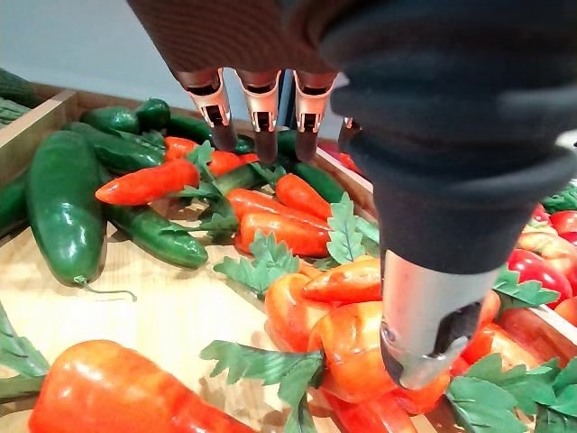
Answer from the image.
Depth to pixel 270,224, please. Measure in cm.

Close to 26 cm.

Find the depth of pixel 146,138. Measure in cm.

Around 35 cm.

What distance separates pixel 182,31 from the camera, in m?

Around 0.08 m.

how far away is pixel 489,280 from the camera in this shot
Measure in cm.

Maybe 6 cm.

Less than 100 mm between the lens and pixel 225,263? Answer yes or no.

No

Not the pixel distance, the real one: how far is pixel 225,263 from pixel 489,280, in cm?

They're about 20 cm apart.

